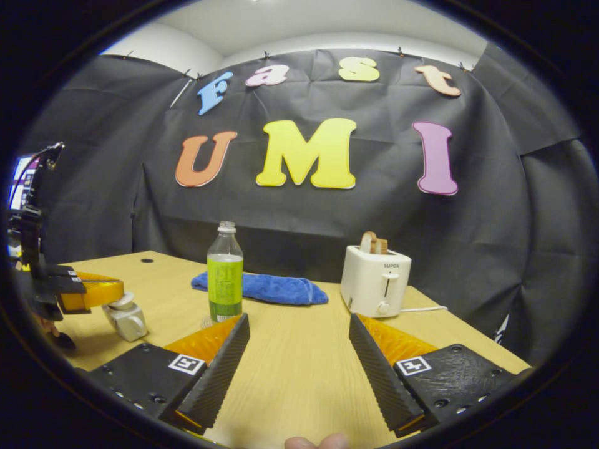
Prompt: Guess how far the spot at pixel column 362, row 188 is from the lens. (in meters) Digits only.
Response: 0.599

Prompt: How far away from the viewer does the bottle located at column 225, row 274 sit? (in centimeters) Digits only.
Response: 28.5

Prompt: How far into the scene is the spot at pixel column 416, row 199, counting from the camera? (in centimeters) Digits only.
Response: 54.2

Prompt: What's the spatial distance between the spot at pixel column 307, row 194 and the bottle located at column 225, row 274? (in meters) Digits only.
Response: 0.438

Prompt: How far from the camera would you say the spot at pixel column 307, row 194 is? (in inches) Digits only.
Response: 25.5

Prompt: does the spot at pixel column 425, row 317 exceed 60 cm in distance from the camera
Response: no

